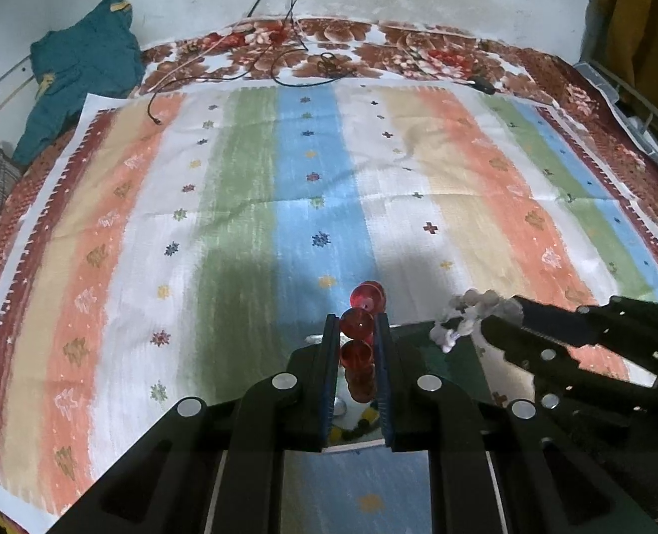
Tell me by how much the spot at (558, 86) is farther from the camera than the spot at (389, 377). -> About 641 millimetres
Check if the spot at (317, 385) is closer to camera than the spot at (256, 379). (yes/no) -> Yes
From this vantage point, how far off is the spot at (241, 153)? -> About 467 millimetres
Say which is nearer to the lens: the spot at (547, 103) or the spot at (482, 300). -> The spot at (482, 300)
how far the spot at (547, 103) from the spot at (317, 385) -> About 1095 millimetres
